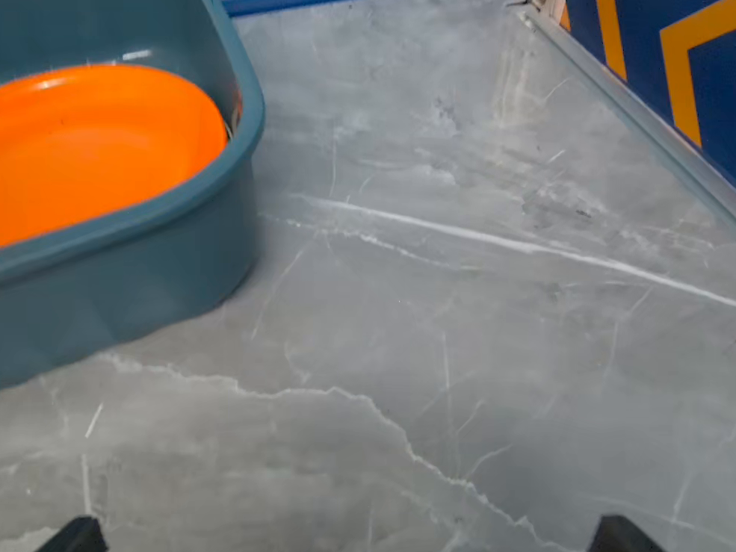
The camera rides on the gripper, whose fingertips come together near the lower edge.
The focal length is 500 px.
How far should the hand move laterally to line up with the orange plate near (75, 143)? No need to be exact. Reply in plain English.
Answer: Close to 13 cm left.
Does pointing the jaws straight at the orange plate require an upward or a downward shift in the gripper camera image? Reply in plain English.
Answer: In the picture, up.
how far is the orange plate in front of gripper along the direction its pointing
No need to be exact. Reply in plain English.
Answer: 19 cm forward.
